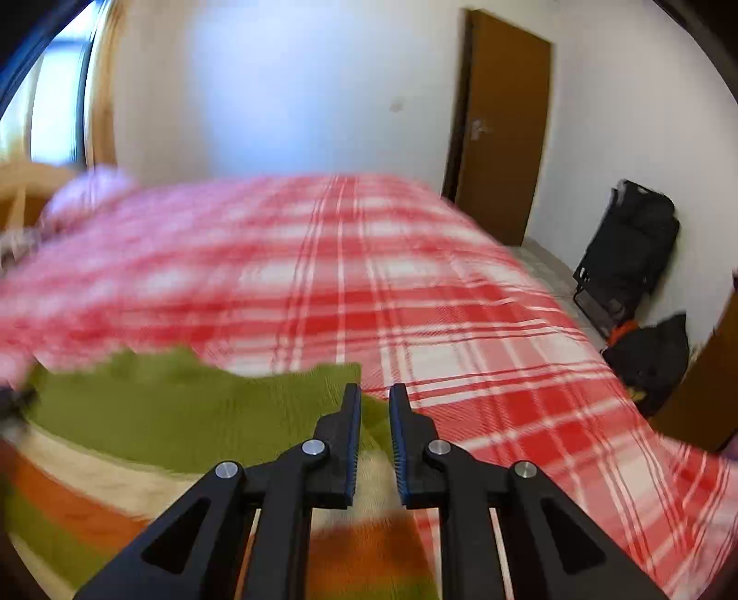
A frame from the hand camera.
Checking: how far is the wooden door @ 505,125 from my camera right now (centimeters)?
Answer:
approximately 158.6 cm
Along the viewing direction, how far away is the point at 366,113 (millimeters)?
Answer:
approximately 1583 mm
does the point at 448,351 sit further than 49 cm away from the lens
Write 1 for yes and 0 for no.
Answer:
0
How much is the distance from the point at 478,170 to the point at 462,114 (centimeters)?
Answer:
approximately 44.8 cm
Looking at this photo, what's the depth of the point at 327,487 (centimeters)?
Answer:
approximately 6.2 cm
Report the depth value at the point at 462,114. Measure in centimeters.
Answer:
approximately 158.7 cm
